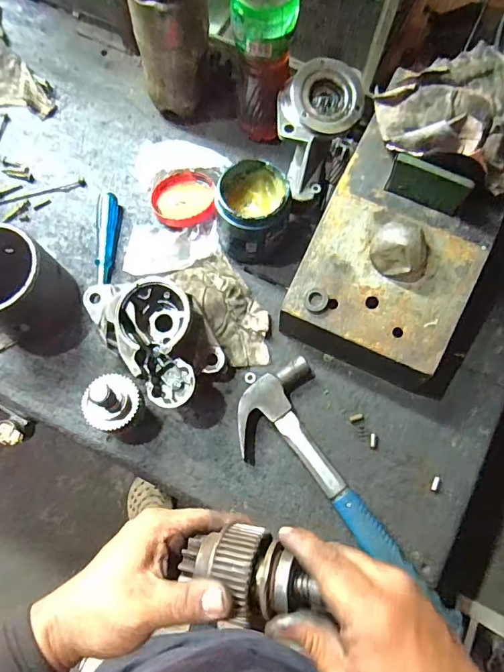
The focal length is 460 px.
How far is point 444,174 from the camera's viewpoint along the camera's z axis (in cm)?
47.3

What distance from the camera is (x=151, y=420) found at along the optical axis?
1.827 feet

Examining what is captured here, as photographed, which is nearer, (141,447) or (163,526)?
(163,526)

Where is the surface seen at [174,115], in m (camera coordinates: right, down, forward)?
(-0.115, -0.327, 0.678)

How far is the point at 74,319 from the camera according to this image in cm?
58.3

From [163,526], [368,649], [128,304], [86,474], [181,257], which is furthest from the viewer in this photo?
[86,474]

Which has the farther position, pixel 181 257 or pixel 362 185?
pixel 181 257

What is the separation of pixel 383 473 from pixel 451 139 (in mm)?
376

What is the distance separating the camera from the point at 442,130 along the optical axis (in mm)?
479

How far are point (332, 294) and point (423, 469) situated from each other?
0.232 metres

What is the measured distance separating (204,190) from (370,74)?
0.294 metres

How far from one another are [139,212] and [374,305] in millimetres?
353

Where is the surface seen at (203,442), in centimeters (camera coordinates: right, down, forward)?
(-5.8, 12.7, 54.6)

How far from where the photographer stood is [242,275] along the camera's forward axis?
605mm

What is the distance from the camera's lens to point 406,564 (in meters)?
0.490

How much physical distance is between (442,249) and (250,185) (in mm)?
247

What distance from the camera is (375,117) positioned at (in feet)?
1.778

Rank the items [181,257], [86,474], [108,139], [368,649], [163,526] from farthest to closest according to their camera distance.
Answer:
[86,474] > [108,139] > [181,257] > [163,526] > [368,649]

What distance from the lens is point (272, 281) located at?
0.613 metres

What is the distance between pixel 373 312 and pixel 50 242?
44.5cm

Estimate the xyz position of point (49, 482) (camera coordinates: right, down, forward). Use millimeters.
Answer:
(-592, 429, 1337)

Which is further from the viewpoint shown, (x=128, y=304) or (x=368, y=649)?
(x=128, y=304)

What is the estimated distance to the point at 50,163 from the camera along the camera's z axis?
67.4 cm
